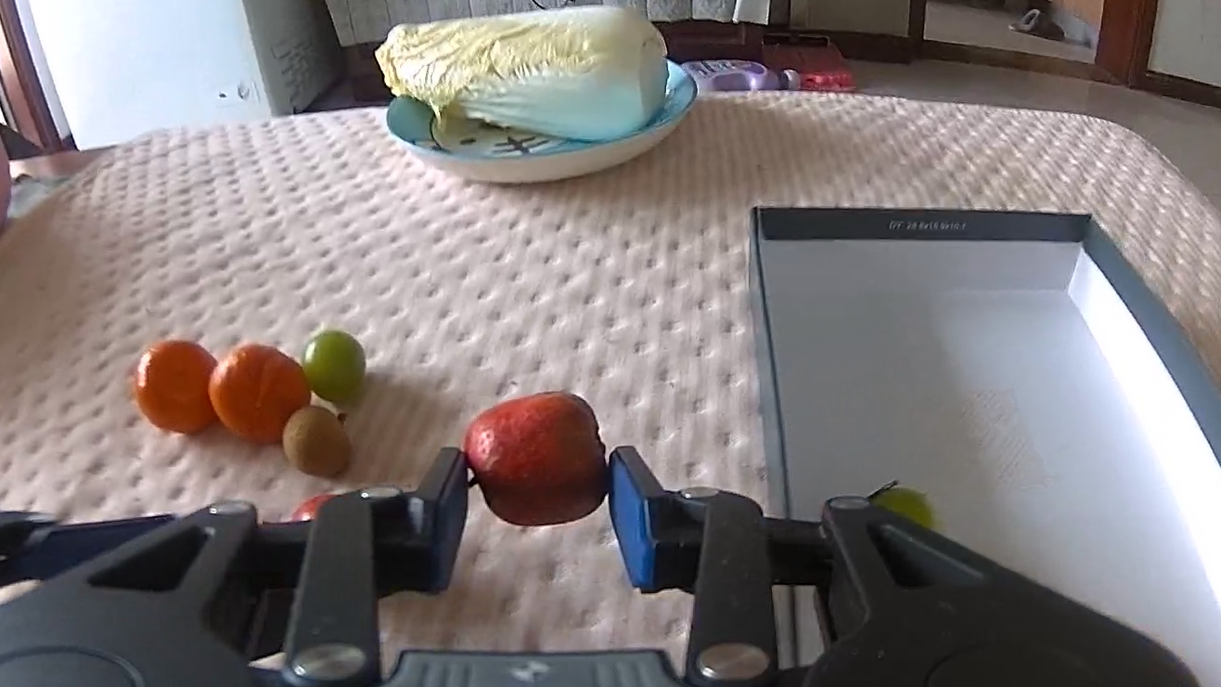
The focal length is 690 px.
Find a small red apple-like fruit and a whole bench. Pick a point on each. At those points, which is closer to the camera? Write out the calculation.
Small red apple-like fruit: at (537, 459), depth ≈ 13.3 cm
Whole bench: at (523, 245), depth ≈ 35.1 cm
Comparison: 13.3 < 35.1
Closer to the camera: small red apple-like fruit
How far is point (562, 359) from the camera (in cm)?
27.8
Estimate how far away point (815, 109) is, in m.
0.456
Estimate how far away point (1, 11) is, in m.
1.601
